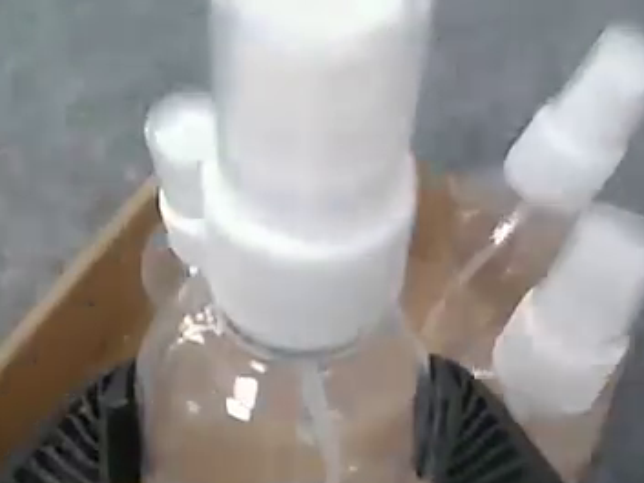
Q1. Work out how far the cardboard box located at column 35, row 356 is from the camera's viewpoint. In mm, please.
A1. 276

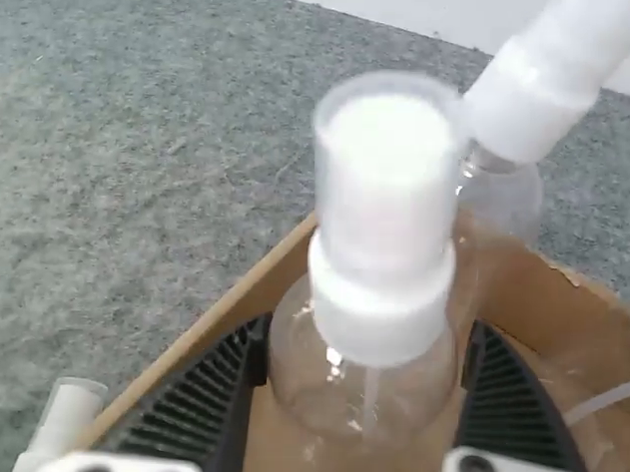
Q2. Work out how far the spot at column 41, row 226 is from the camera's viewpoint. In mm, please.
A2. 222

